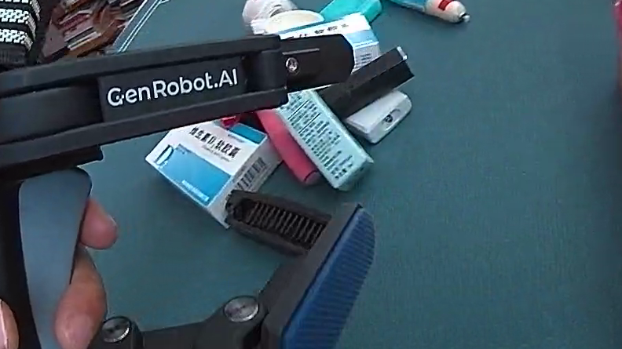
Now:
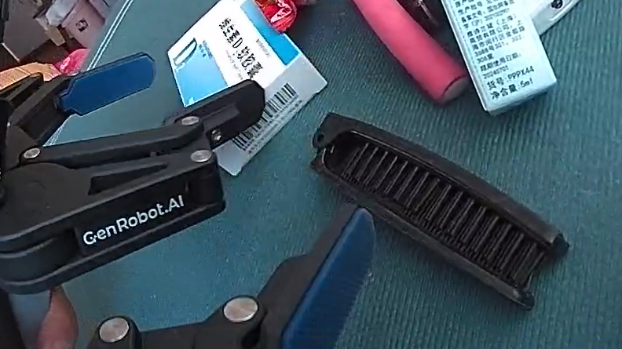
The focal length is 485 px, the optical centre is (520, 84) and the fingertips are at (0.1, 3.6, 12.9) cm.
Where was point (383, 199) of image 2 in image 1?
[292, 240]
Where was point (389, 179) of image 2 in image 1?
[291, 227]
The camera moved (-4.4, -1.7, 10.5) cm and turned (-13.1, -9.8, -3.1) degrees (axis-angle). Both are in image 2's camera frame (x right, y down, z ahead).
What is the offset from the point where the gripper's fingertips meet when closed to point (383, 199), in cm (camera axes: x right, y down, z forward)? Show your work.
Same point in image 1: (292, 240)
Lens distortion: too large to triangulate
Estimated depth ≈ 15.3 cm
Right of the camera ≈ -4.6 cm
Down from the camera ≈ 3.8 cm
Offset = (right, down, depth) - fingertips = (-4.6, 3.8, 15.3) - (0.1, 3.6, 12.9) = (-4.7, 0.2, 2.4) cm
Between the fingers? no
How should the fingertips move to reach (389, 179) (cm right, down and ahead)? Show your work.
Same point in image 1: (291, 227)
Lens distortion: too large to triangulate
Estimated depth ≈ 15.6 cm
Right of the camera ≈ -4.4 cm
Down from the camera ≈ 3.2 cm
Offset = (right, down, depth) - fingertips = (-4.4, 3.2, 15.6) - (0.1, 3.6, 12.9) = (-4.5, -0.4, 2.7) cm
Between the fingers? no
